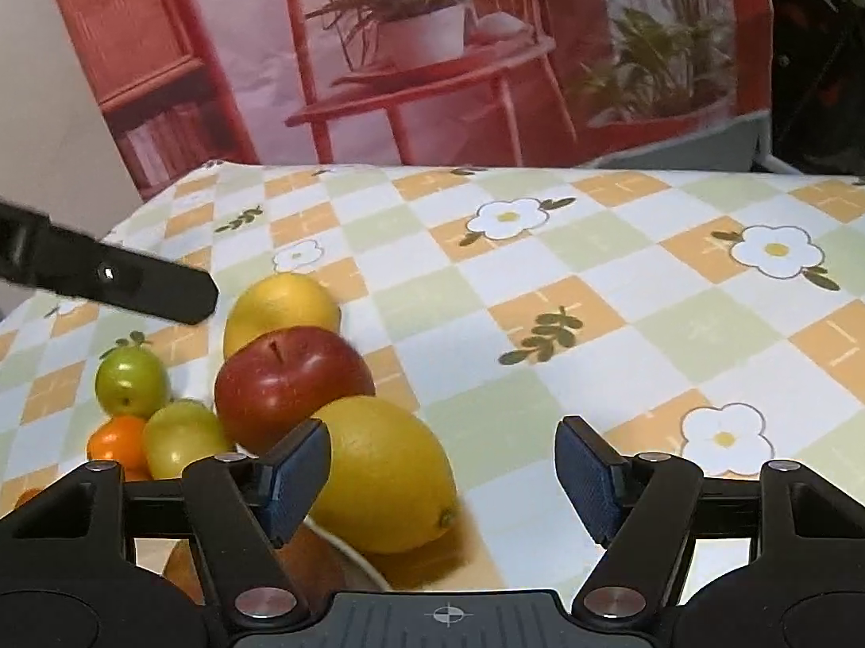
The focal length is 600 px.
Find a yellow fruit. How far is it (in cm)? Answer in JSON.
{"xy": [283, 303], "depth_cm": 28.8}
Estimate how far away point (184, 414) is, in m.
0.244
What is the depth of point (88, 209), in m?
1.129
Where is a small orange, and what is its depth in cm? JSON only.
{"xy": [120, 442], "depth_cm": 25.2}
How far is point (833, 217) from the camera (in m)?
0.309
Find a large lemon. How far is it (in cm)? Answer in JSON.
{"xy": [382, 482], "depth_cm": 18.8}
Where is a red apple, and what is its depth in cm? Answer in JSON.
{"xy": [291, 383], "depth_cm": 23.1}
